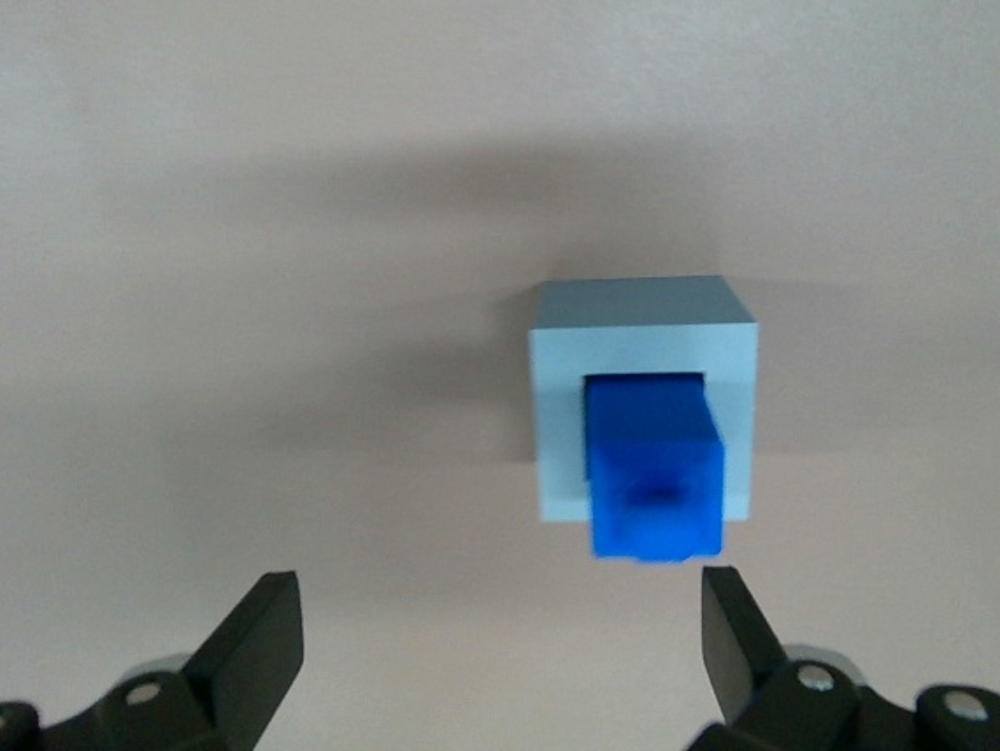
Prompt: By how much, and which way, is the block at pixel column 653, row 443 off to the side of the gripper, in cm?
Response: right: 4.4 centimetres

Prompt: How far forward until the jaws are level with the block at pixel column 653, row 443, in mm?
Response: about 74 millimetres

